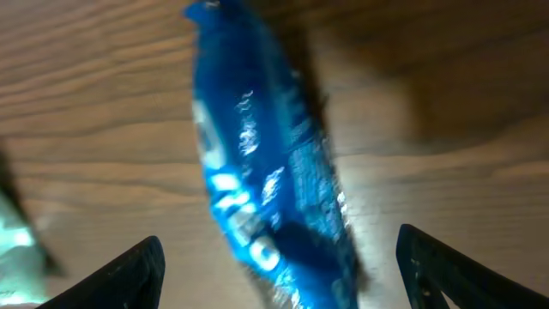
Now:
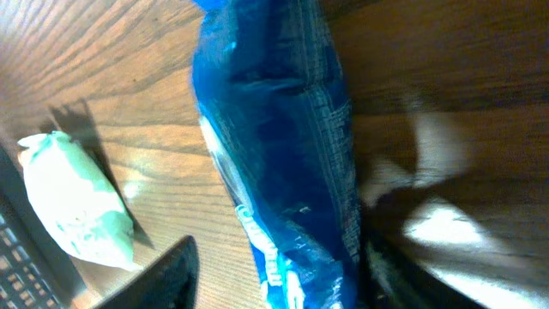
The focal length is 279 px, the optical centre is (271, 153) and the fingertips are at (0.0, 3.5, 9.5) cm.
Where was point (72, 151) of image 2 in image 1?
out of view
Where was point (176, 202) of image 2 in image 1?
[106, 228]
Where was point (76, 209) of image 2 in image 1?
out of view
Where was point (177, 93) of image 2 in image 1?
[126, 140]
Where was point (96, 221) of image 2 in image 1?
[1, 259]
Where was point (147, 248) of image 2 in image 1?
[60, 280]
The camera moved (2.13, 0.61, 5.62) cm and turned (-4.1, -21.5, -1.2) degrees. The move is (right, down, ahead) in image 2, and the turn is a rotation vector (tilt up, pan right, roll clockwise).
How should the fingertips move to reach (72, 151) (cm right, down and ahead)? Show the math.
Same point in image 1: out of view, so can't triangulate
Depth: about 18.8 cm
Right of the camera: about -13.6 cm
Down from the camera: about -0.1 cm
Offset = (right, down, depth) - fingertips = (-13.6, -0.1, 18.8) - (0.0, 3.5, 9.5) = (-13.6, -3.6, 9.3) cm
Between the fingers? no
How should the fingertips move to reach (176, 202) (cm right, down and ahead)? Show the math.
Same point in image 1: (106, 228)
Lens distortion: small
Without the rotation = (106, 228) rotated by (4.1, 21.5, 1.2) degrees = (227, 197)
Shift in x = 227 - 176 = 51 px
Pixels from centre = 227 - 271 = -44 px
Depth = (focal length * move right - pixels from centre * move ahead) / shift = (279 * 2.13 - (-44) * 5.62) / 51 = (594.27 - (-247.28)) / 51 = 841.55 / 51 = 16.5 cm
Right of the camera = (x - centre x) * depth / focal length = (176 - 271) * 16.5 / 279 = -5.6 cm
Down from the camera = (y - centre y) * depth / focal length = (202 - 153) * 16.5 / 279 = 2.9 cm
Offset = (right, down, depth) - fingertips = (-5.6, 2.9, 16.5) - (0.0, 3.5, 9.5) = (-5.6, -0.6, 7.0) cm
Between the fingers? no
